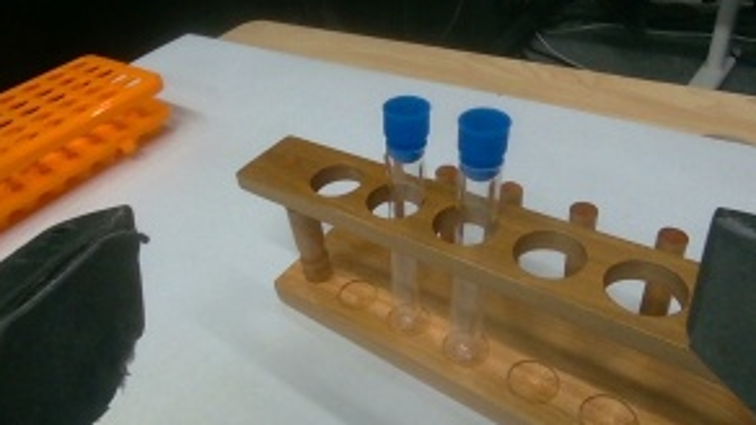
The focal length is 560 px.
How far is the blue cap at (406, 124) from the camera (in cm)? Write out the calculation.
Actual size ≈ 2.2 cm
Edge pixels: (406, 97), (406, 161)
Size in the image = 161 - 97 = 64 px
Distance from the camera = focal length × actual size / size in the image = 560 × 2.2 / 64 = 19.2 cm
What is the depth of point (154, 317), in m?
0.306
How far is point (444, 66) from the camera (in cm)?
53.0
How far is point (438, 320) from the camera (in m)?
0.254
